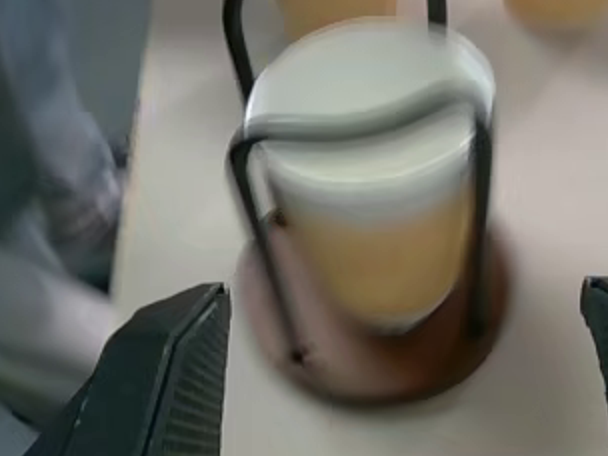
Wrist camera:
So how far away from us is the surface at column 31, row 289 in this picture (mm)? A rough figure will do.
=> 470
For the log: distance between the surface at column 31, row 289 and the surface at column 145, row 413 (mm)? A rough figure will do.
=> 425
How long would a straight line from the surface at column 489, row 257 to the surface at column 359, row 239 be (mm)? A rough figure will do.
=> 88
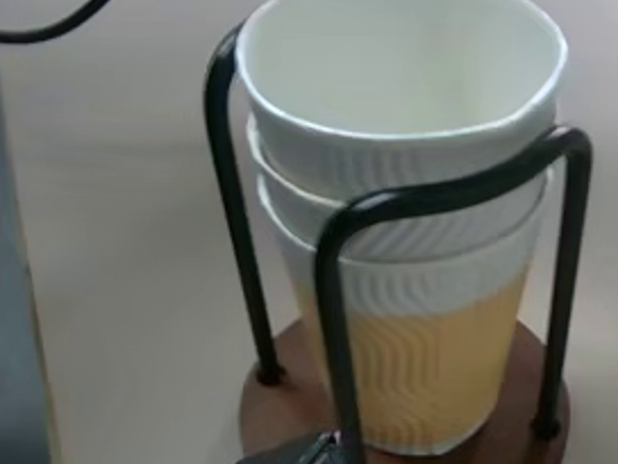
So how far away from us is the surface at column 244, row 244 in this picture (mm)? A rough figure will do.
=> 260
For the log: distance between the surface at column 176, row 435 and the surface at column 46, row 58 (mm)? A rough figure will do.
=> 253
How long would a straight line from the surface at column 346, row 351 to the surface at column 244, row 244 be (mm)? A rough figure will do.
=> 61
